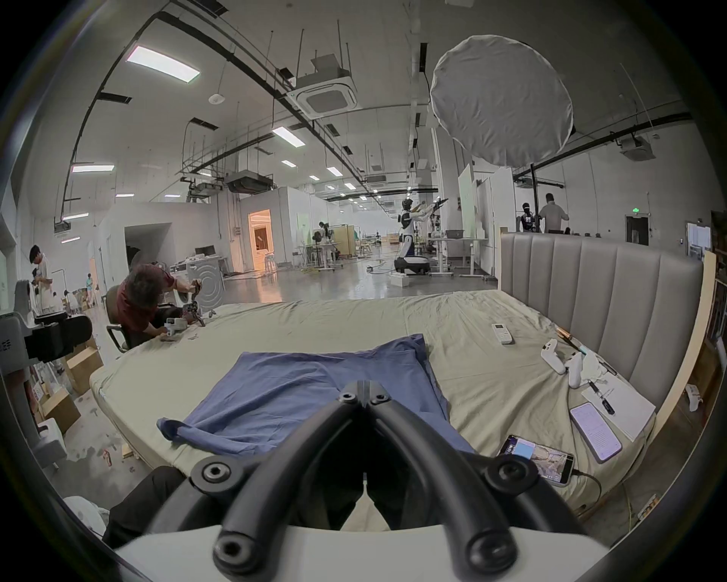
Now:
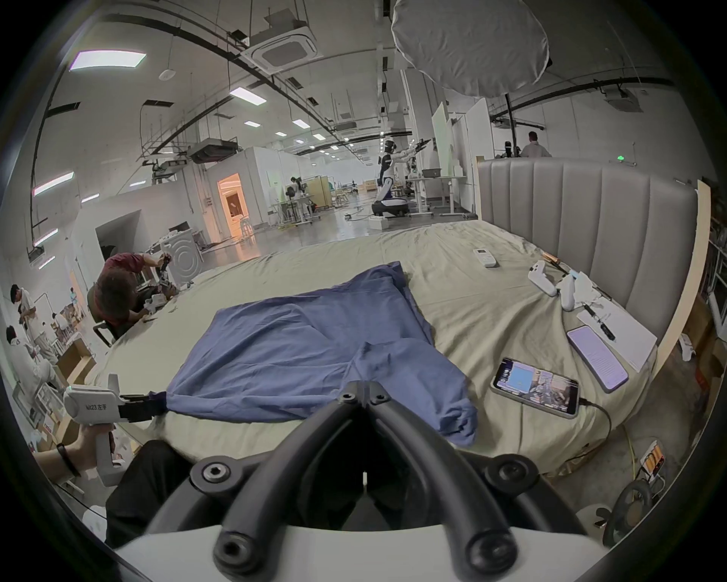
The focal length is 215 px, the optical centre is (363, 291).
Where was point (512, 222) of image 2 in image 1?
[529, 295]
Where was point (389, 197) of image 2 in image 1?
[411, 253]
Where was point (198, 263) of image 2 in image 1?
[219, 290]
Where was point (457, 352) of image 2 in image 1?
[469, 428]
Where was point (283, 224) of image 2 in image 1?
[306, 266]
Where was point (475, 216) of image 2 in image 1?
[494, 280]
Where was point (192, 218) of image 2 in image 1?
[219, 243]
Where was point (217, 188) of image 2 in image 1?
[248, 220]
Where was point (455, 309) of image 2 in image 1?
[471, 386]
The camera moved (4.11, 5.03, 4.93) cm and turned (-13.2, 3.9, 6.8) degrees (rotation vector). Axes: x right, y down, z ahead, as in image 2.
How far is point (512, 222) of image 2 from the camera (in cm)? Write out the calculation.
Match in image 1: (529, 295)
Lens distortion: too large to triangulate
Depth by eye ≈ 78.4 cm
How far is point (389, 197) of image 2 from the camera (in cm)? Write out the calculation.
Match in image 1: (411, 253)
Lens distortion: small
Without the rotation = (411, 253) rotated by (13.2, -3.9, -6.8) degrees = (391, 195)
Shift in x = 391 − 389 = 2 px, too small to triangulate
Depth by eye ≈ 406.4 cm
